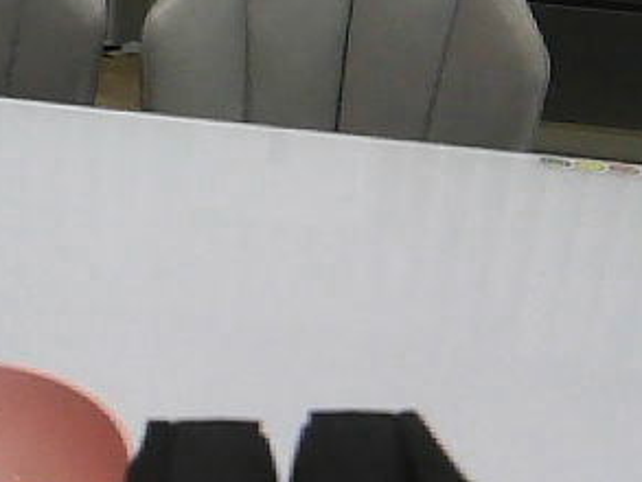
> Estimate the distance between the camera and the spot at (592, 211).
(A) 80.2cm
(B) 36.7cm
A
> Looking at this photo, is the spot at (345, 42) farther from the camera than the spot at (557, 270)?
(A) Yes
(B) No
A
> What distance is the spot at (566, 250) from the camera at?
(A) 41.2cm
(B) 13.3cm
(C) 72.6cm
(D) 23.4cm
C
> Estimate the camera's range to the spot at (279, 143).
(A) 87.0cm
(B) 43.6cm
A
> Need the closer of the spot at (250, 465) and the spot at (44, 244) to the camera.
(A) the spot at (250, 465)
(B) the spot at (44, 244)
A
